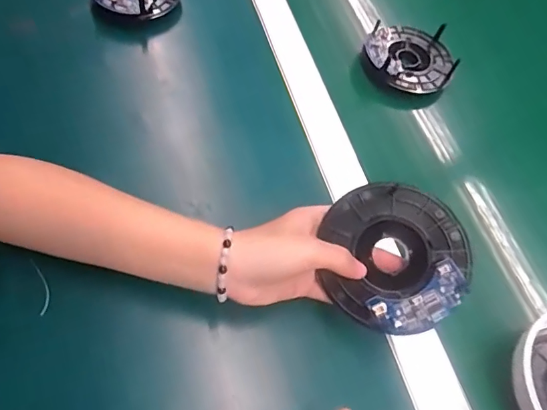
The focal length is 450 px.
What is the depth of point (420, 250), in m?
0.314
